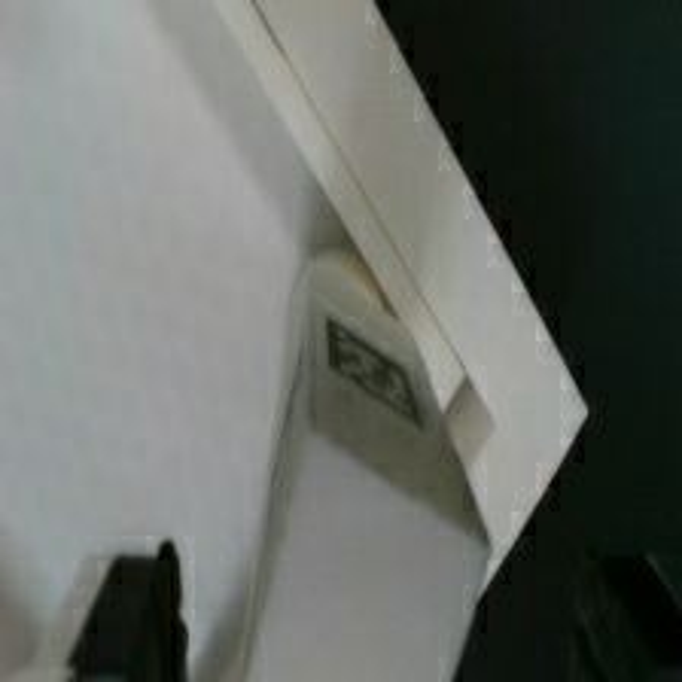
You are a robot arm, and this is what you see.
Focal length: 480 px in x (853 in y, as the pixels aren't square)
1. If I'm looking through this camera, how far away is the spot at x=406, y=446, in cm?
Roughly 8.5 cm from the viewpoint.
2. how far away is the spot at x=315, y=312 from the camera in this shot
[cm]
Around 9.7 cm.
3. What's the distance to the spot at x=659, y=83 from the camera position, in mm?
Somewhere near 154 mm.
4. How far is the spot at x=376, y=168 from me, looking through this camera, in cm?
12.7 cm from the camera.
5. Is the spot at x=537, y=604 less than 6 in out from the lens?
No
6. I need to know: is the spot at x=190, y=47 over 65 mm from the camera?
Yes
